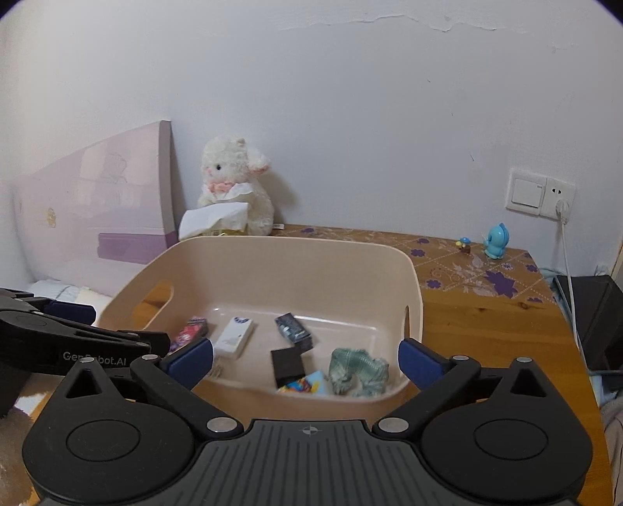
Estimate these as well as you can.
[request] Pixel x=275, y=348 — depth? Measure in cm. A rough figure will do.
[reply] Pixel x=275, y=348 sits about 35 centimetres away.
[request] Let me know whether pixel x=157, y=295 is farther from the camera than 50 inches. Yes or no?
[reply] No
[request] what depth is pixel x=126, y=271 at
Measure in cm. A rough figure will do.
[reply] The depth is 79 centimetres.
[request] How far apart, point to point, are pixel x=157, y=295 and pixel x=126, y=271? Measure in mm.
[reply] Around 440 millimetres.
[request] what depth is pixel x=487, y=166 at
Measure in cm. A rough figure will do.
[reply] 47 centimetres from the camera.
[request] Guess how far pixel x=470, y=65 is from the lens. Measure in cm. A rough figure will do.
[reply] I'd say 38 centimetres.
